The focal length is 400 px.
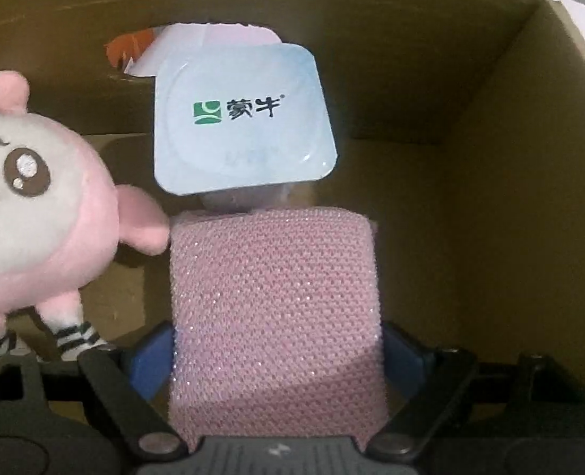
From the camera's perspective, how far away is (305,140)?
134mm

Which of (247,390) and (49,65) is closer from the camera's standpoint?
(247,390)

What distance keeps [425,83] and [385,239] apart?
0.256 feet

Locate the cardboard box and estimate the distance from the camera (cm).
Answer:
(511, 139), 14.5 cm

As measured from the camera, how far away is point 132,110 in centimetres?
17.8

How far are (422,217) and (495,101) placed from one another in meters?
0.071

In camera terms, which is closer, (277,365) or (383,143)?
(277,365)

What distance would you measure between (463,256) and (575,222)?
0.248ft

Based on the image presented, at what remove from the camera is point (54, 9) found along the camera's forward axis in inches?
4.55

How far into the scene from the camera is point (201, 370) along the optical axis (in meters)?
0.123

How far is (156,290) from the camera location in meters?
0.173

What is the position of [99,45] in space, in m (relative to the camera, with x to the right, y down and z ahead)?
(-0.080, -0.080, 0.138)

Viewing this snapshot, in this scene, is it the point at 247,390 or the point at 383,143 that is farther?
the point at 383,143

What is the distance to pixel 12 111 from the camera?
14.5 cm

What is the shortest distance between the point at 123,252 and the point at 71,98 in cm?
8.1

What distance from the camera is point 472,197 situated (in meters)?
0.177

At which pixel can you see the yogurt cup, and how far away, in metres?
[244, 123], 0.134 metres

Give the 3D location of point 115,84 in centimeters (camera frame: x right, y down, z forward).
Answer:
(-8.1, -7.1, 16.0)

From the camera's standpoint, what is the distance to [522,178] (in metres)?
0.140

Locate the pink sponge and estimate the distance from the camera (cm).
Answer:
[274, 298], 13.0 cm
